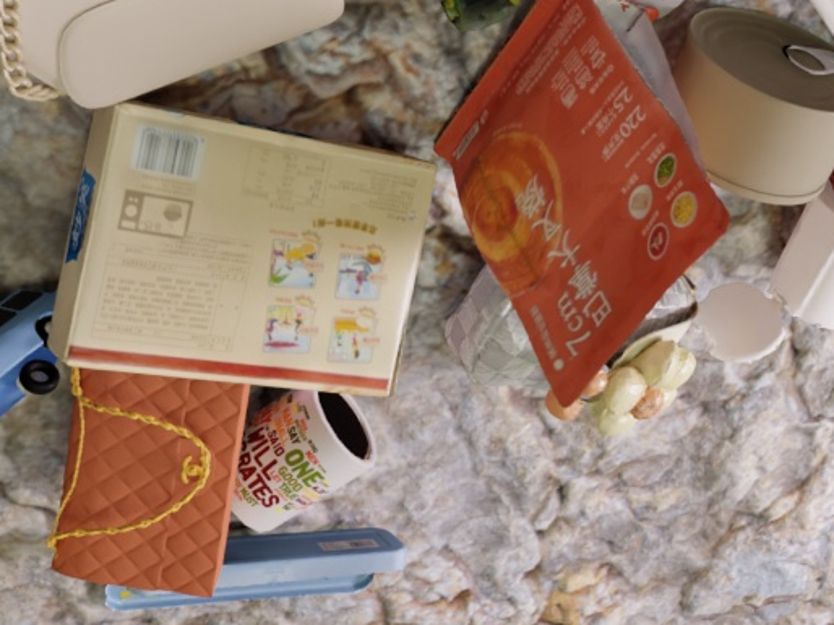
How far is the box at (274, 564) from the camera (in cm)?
111.7
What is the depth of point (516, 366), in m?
0.990
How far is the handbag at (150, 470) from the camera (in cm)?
96.2
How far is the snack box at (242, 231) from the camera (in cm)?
90.3
